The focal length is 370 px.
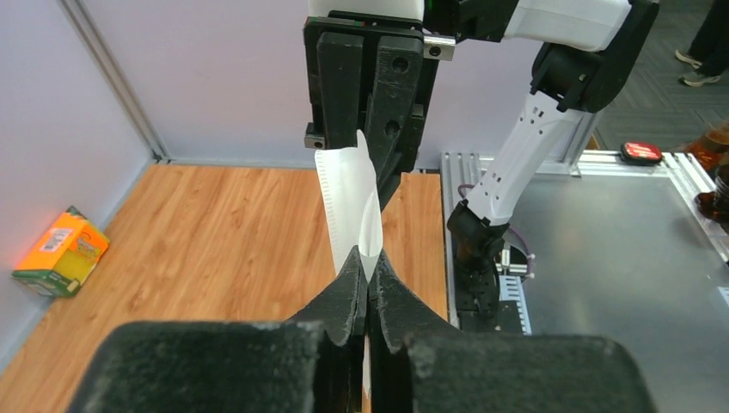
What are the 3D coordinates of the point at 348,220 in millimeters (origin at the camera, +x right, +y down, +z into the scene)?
(-10, 5, 163)

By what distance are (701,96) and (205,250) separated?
126.22 inches

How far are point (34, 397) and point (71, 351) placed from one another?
70mm

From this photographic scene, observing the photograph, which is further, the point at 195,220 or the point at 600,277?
the point at 195,220

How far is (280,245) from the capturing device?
2.415ft

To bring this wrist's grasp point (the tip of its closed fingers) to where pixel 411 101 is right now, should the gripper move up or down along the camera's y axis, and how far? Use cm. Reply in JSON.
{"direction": "up", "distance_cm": 7.3}

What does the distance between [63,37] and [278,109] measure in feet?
1.349

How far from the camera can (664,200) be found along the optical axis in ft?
2.575

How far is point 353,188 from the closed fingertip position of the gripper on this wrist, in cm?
3.1

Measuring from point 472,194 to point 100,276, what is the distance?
699mm

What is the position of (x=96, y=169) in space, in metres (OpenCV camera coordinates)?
(-0.585, -0.087, 0.783)

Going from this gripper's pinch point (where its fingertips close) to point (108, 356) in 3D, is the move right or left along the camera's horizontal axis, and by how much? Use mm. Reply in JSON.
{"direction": "left", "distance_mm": 22}

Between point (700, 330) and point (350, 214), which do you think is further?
point (700, 330)

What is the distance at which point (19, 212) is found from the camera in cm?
63.0

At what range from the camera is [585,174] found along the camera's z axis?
84.3cm

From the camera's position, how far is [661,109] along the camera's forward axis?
2394mm

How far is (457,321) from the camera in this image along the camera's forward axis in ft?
2.035

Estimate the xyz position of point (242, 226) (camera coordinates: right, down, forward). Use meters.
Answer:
(-0.267, 0.035, 0.771)

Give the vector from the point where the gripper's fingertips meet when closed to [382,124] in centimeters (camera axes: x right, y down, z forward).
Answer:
(0.8, -6.3, 4.8)

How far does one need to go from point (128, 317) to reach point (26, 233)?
0.232 meters

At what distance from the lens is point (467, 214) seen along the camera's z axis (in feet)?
1.925

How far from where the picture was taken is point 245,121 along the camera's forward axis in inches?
34.55

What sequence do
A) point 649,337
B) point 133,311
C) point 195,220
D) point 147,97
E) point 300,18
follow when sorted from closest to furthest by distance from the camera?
point 649,337 → point 133,311 → point 300,18 → point 195,220 → point 147,97

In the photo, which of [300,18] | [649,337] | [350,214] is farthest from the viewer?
[300,18]

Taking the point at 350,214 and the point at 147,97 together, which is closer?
the point at 350,214

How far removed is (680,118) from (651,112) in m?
0.165

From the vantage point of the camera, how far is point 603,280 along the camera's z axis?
66.0 centimetres
